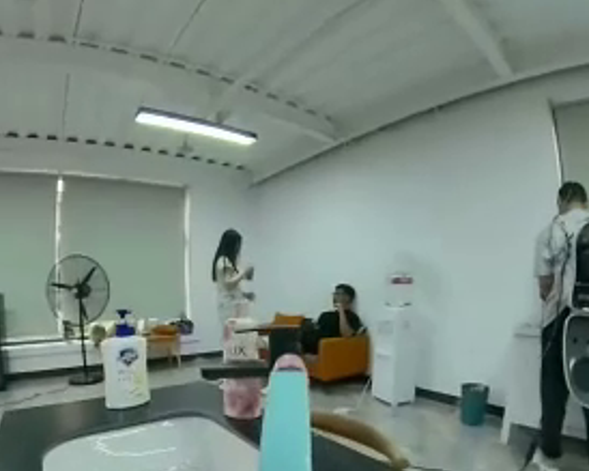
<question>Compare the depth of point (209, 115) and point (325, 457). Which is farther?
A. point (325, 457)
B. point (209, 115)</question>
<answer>B. point (209, 115)</answer>
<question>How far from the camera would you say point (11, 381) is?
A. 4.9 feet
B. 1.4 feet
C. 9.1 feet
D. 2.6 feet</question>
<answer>C. 9.1 feet</answer>
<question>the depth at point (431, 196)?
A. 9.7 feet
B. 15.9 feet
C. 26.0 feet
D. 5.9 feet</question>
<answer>A. 9.7 feet</answer>
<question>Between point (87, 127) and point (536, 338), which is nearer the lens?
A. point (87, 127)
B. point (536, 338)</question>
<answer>B. point (536, 338)</answer>
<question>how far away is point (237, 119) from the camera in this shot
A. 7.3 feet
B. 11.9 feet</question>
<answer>B. 11.9 feet</answer>
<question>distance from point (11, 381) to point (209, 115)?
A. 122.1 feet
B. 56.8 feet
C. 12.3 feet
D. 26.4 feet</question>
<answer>C. 12.3 feet</answer>
